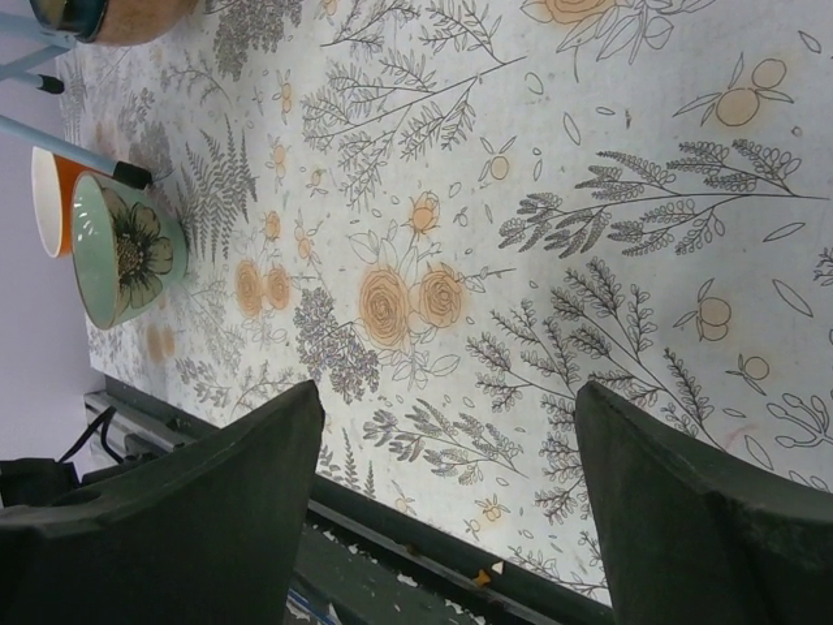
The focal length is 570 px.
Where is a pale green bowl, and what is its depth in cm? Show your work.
Pixel: (129, 237)
Edges: (127, 186), (132, 316)
Apparent size = sqrt((132 - 127)**2 + (316 - 186)**2) = 130 px
Real size ~ 9.6 cm
Depth = focal length * real size / apparent size = 570 * 9.6 / 130 = 42.1 cm
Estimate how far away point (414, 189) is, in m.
0.259
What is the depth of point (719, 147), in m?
0.166
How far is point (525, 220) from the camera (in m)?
0.218
